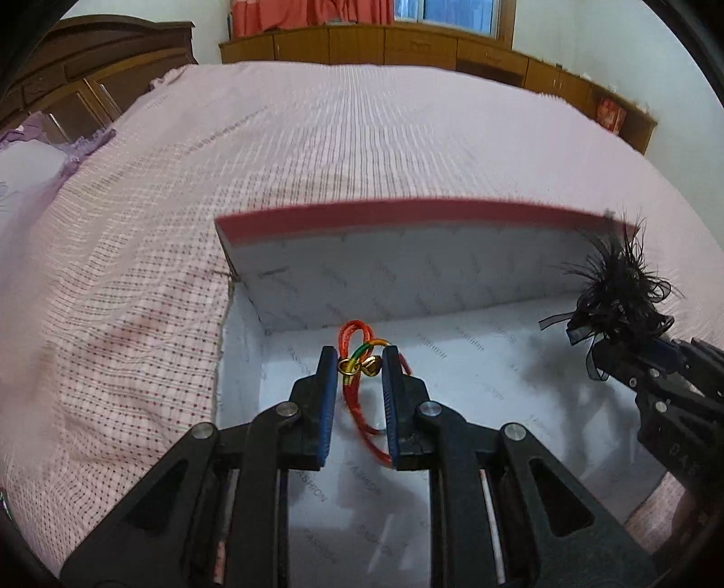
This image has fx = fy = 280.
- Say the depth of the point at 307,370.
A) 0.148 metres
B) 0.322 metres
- A) 0.148 metres
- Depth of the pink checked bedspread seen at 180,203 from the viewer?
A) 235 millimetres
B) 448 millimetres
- A) 235 millimetres
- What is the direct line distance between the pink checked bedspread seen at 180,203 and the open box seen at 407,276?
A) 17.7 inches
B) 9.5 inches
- B) 9.5 inches
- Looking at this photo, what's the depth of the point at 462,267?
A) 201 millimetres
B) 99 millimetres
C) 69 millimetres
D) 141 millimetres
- D) 141 millimetres
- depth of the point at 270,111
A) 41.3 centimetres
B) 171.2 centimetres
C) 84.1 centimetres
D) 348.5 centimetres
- A) 41.3 centimetres
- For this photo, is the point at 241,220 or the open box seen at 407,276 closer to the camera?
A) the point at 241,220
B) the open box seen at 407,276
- A) the point at 241,220
